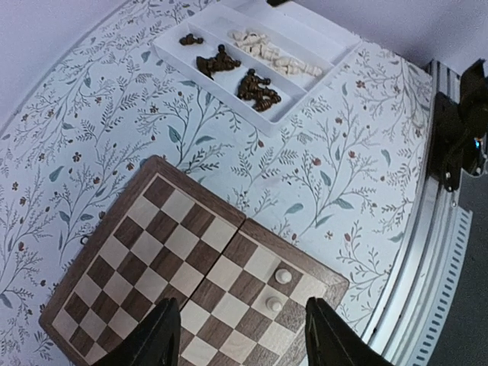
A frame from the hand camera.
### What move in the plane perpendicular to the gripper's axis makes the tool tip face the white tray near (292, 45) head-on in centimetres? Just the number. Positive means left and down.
[-8.3, -12.2]

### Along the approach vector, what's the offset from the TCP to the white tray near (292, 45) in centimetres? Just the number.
39.1

